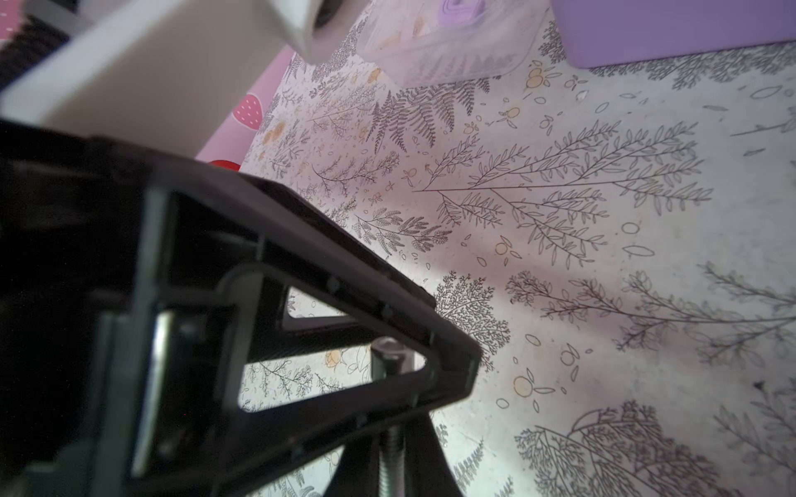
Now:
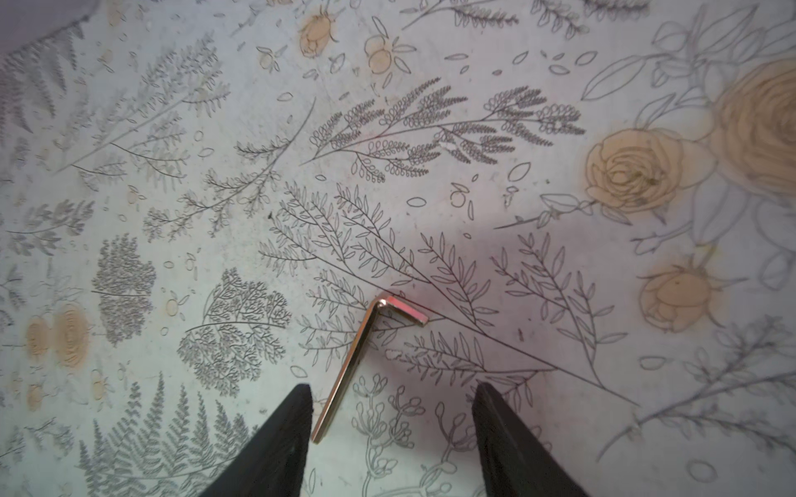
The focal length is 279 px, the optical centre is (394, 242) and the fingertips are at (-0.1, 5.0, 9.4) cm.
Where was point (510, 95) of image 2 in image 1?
out of view
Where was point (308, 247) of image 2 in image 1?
out of view
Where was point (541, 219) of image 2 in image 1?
out of view
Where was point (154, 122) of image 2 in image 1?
[559, 190]
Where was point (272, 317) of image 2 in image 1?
out of view
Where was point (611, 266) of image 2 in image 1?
out of view
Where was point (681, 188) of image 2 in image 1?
out of view
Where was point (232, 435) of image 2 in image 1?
out of view
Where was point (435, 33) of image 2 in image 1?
out of view
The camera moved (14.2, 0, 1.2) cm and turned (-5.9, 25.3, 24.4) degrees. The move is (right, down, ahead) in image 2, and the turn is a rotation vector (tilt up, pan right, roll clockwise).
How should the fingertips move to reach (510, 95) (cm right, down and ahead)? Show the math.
Match in image 1: out of view, so can't triangulate
Depth by eye ~ 10.5 cm
Right of the camera ~ 4.4 cm
Down from the camera ~ -5.2 cm
From the fingertips = (right, down, depth) - fingertips = (4.4, -5.2, 10.5) - (-0.1, 5.0, 9.4) = (4.5, -10.2, 1.1) cm
Would the fingertips close on that exact spot? no
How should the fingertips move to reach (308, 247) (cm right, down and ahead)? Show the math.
Match in image 1: out of view, so can't triangulate
Depth by eye ~ 13.0 cm
Right of the camera = (x - centre x) * depth / focal length = (308 - 394) * 13.0 / 279 = -4.0 cm
Down from the camera = (y - centre y) * depth / focal length = (247 - 242) * 13.0 / 279 = 0.2 cm
From the fingertips = (right, down, depth) - fingertips = (-4.0, 0.2, 13.0) - (-0.1, 5.0, 9.4) = (-3.9, -4.8, 3.6) cm
Would the fingertips close on that exact spot? no
